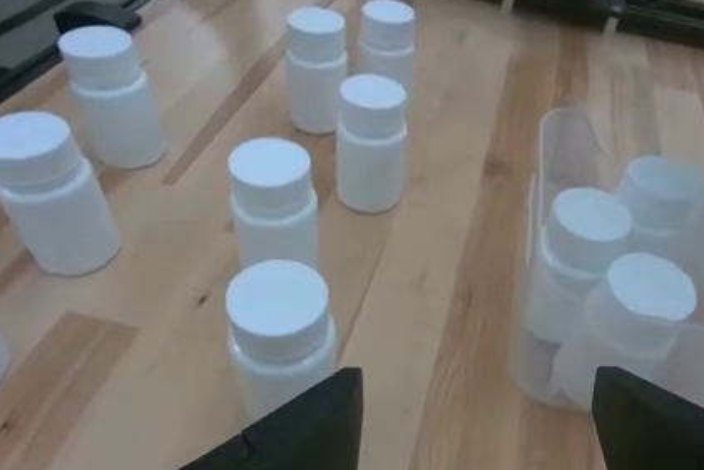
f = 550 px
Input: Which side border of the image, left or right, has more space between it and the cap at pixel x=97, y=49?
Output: right
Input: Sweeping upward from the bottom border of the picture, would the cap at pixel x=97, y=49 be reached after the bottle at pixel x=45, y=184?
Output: yes
